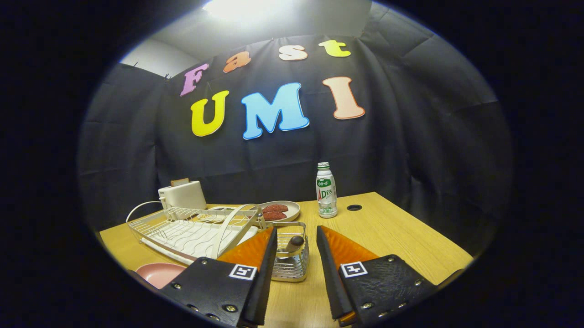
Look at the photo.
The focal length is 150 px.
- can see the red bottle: no
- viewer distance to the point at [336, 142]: 69 centimeters
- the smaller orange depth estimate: no smaller orange in view
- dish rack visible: yes
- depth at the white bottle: 45 centimeters
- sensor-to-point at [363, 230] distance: 32 centimeters
